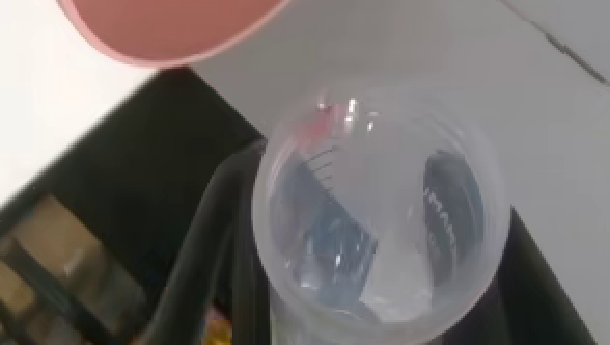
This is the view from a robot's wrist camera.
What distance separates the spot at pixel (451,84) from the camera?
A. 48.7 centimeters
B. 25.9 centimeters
A
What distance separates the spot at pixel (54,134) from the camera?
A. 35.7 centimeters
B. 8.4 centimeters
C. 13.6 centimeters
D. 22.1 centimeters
A
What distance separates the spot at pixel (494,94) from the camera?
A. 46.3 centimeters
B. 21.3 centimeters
A
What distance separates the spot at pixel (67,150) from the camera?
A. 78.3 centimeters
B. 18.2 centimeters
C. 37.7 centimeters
C
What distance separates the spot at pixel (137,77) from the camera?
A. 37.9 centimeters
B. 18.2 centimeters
A
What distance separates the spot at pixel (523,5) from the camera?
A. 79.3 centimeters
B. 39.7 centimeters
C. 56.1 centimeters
B
